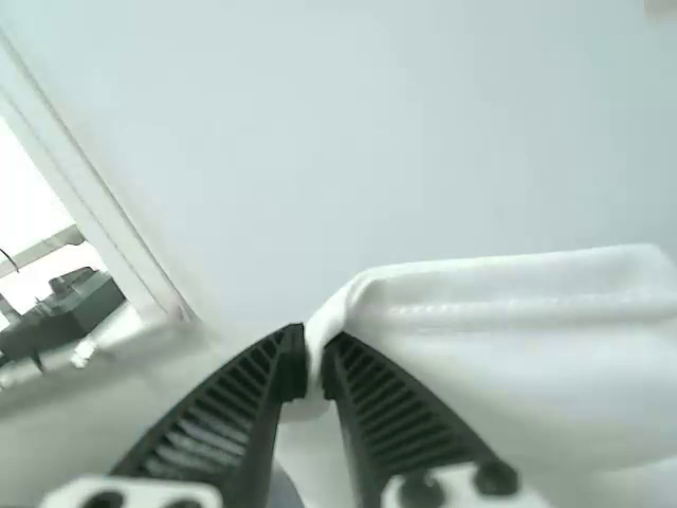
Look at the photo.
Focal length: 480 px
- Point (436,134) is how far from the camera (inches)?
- 18.0 inches
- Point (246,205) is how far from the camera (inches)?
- 20.0 inches
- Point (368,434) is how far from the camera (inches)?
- 3.6 inches
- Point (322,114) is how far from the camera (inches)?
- 18.0 inches
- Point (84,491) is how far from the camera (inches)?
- 2.8 inches
